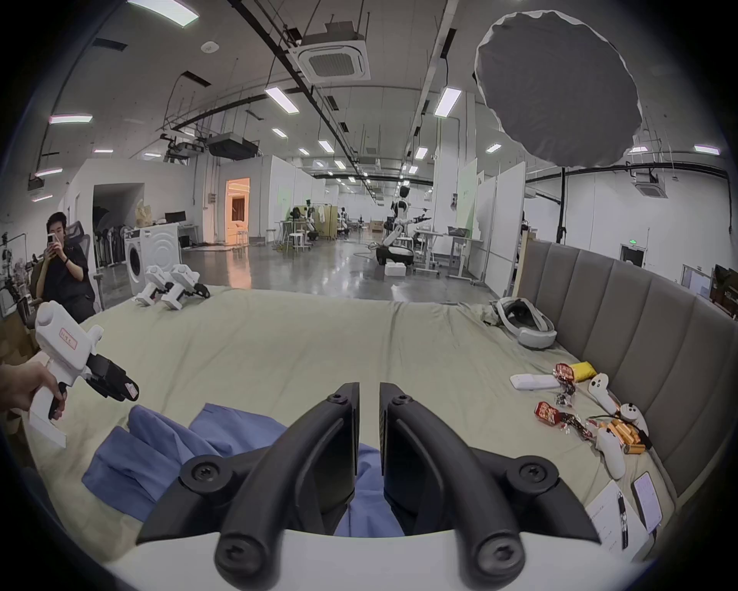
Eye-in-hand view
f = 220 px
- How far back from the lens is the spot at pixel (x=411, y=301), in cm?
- about 248.6 centimetres
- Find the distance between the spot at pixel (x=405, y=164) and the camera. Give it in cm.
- about 653.5 centimetres
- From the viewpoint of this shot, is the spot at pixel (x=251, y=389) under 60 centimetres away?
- yes
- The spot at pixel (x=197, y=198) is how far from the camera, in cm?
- about 536.5 centimetres
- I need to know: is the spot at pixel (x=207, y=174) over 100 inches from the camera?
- yes
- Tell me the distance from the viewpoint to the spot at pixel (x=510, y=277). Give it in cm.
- about 230.6 centimetres
